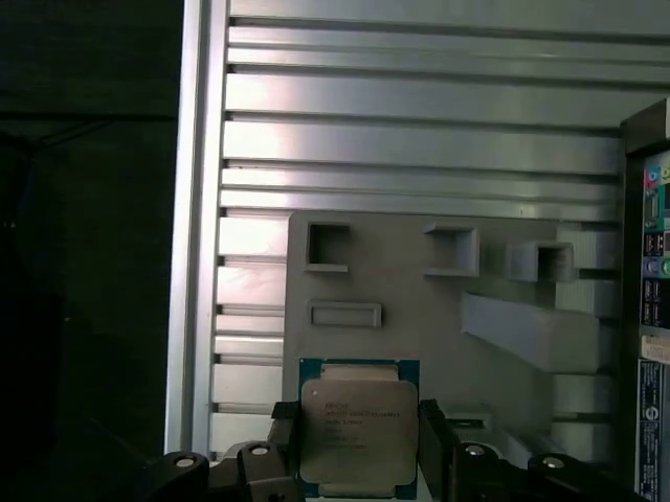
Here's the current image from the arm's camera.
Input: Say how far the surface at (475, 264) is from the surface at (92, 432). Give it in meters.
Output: My estimate is 1.258 m.
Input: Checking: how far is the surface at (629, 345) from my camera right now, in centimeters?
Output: Roughly 32.4 cm.
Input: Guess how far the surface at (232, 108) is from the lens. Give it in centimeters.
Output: The depth is 34.2 cm.
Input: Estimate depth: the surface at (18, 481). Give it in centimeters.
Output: It's about 114.4 cm away.
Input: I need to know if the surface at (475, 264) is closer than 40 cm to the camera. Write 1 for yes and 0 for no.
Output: 1
